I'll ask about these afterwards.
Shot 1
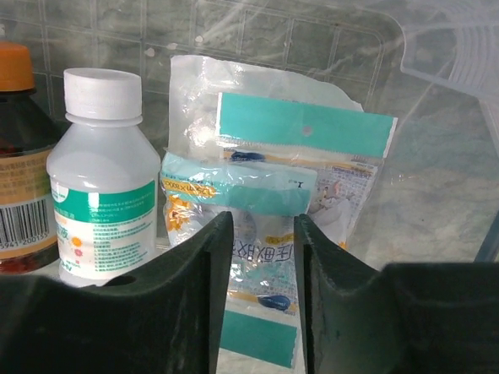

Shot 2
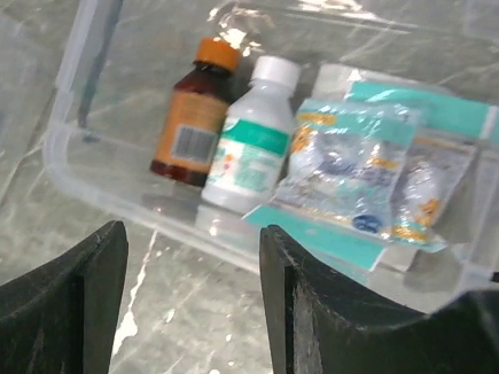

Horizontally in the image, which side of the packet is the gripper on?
left

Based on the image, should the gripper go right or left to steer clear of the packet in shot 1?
left

